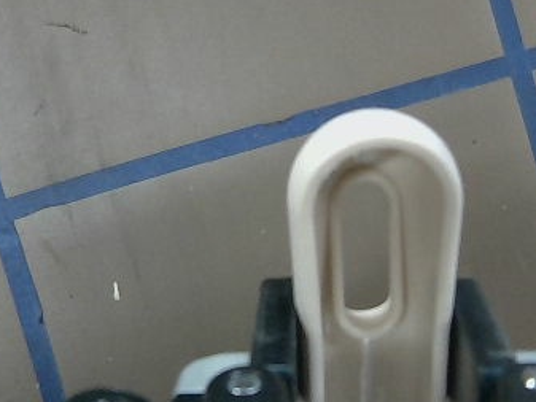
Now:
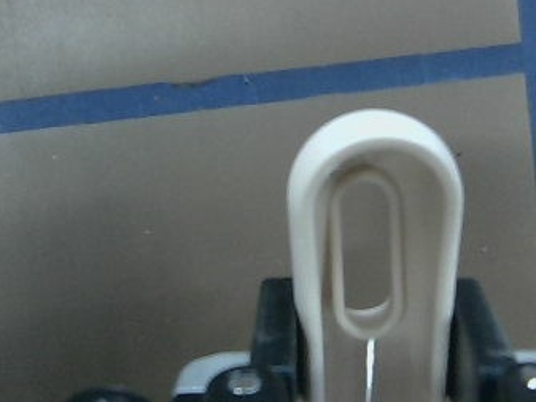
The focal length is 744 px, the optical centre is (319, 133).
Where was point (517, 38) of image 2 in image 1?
[501, 53]
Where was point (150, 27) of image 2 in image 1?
[244, 87]
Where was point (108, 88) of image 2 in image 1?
[222, 133]
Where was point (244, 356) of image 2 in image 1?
on the gripper
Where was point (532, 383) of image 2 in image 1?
on the gripper
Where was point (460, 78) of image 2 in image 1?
[466, 88]
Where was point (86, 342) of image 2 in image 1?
[232, 317]
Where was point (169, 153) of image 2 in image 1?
[271, 172]
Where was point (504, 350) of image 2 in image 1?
on the gripper
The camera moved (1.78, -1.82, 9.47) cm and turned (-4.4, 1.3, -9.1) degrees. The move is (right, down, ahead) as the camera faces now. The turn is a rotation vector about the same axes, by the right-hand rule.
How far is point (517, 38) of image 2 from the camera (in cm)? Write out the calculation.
In image 1: (501, 53)
Lens distortion: small
Corrected for the turn = (501, 53) rotated by (4.4, -1.3, 9.1) degrees = (500, 24)
Disparity in x = 500 - 517 = -17 px
Pixels from centre = 500 - 319 = 181 px
Depth = (focal length · move right - pixels from centre · move ahead) / disparity = (744 · 1.78 - 181 · 9.47) / (-17) = (1324.32 - 1714.07) / (-17) = -389.75 / (-17) = 22.9 cm
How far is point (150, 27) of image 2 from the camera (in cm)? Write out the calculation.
In image 1: (244, 87)
Lens distortion: small
Corrected for the turn = (244, 87) rotated by (4.4, -1.3, 9.1) degrees = (239, 17)
Disparity in x = 239 - 150 = 89 px
Pixels from centre = 239 - 319 = -80 px
Depth = (focal length · move right - pixels from centre · move ahead) / disparity = (744 · 1.78 - (-80) · 9.47) / 89 = (1324.32 - (-757.6)) / 89 = 2081.92 / 89 = 23.4 cm
